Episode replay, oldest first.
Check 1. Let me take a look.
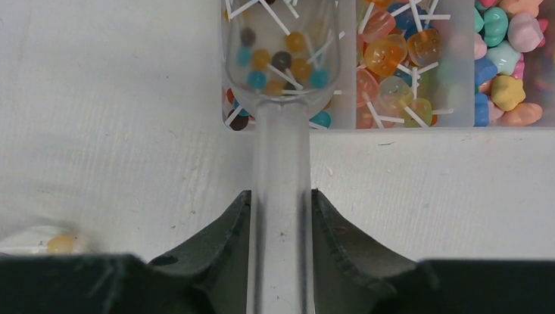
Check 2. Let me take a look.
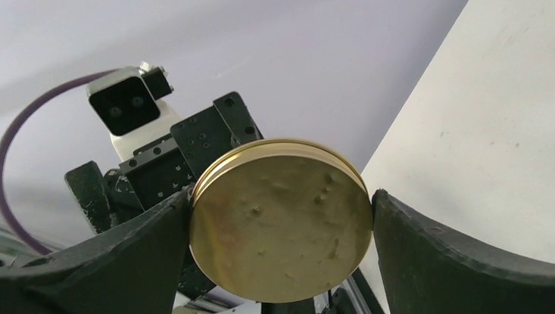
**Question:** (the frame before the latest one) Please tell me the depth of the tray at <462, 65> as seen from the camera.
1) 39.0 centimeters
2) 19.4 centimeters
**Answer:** 2

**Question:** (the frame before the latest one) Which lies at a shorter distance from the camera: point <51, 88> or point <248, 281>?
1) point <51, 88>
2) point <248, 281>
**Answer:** 2

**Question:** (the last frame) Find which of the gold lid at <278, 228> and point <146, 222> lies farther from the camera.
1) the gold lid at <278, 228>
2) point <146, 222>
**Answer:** 1

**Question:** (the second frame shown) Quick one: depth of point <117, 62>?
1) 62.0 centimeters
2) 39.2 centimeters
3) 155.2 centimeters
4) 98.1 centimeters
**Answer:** 1

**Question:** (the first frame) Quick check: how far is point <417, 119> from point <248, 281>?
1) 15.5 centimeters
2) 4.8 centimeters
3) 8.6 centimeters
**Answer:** 1

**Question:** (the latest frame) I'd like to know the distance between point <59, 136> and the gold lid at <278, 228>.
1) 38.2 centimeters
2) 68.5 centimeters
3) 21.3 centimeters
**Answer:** 2

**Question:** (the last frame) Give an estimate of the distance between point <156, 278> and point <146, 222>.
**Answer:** 1.8 centimeters.

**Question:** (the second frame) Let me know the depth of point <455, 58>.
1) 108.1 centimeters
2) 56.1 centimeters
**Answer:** 2

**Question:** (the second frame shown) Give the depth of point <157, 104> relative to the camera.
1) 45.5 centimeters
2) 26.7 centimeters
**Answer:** 2

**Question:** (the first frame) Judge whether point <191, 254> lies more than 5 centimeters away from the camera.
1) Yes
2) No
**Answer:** 1

